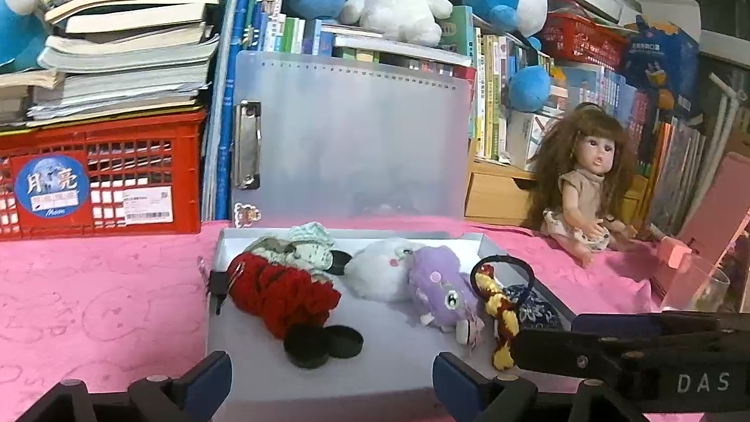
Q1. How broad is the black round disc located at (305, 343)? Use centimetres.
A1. ~3.0 cm

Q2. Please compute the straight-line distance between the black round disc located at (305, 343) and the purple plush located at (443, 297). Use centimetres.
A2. ~11.7 cm

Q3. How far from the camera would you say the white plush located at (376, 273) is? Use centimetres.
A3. ~34.0 cm

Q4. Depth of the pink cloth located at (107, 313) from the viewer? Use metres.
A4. ~0.286 m

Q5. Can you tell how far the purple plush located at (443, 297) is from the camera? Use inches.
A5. ~12.0 in

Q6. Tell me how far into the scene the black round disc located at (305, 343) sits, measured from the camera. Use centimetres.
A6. ~26.7 cm

